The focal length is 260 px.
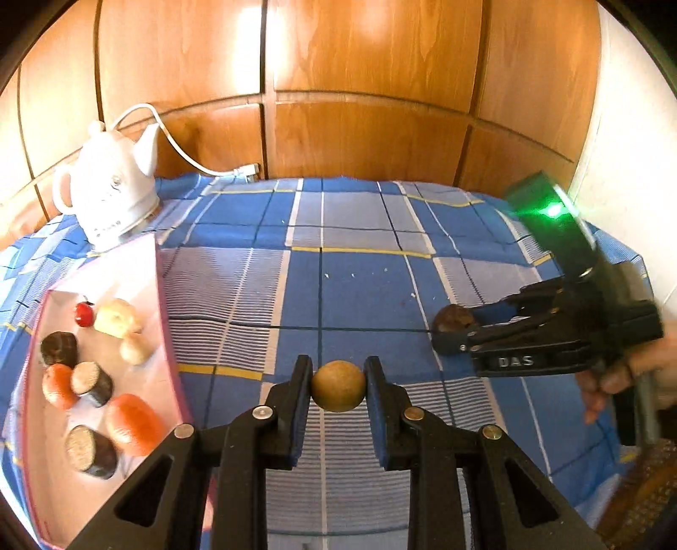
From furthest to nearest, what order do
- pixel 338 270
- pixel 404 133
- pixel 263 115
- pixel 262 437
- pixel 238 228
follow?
pixel 404 133, pixel 263 115, pixel 238 228, pixel 338 270, pixel 262 437

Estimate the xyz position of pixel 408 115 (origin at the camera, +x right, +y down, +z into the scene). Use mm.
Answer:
(129, -322, 371)

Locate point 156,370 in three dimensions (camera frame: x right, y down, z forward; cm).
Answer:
(-14.0, 5.9, 16.0)

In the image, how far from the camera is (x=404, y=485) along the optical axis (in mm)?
124

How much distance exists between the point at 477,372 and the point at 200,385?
187 millimetres

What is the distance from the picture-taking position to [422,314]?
0.23 m

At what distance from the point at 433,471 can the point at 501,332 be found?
11.9 cm

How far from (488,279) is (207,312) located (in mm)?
302

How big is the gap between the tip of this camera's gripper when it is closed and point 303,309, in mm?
99

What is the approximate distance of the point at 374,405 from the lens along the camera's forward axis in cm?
8.3

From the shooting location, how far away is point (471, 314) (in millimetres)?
208

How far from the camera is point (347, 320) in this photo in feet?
0.72

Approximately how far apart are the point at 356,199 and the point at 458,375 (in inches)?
11.46

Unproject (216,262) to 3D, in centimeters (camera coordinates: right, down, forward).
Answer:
(-12.9, -3.5, 25.8)

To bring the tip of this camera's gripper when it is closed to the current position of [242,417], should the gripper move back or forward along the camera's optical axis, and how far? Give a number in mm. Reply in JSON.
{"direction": "back", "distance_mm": 60}

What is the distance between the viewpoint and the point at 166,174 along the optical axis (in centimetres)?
40.7

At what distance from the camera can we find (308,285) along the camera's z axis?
0.803ft

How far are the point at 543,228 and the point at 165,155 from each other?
1.896 feet

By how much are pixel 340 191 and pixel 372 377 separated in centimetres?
35.6

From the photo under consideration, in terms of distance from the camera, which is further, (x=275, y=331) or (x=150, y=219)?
(x=150, y=219)

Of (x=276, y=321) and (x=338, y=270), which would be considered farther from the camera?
(x=338, y=270)

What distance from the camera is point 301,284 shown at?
0.803 ft

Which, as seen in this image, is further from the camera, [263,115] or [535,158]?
[535,158]

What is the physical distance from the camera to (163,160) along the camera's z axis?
38.2 cm

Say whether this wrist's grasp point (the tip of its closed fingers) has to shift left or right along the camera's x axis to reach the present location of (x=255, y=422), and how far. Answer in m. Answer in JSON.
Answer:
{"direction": "left", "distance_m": 0.024}

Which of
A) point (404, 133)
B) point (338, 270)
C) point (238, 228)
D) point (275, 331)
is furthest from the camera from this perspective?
point (404, 133)

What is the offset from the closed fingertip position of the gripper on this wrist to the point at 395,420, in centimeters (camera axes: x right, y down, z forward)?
(1.9, 0.4, -5.8)
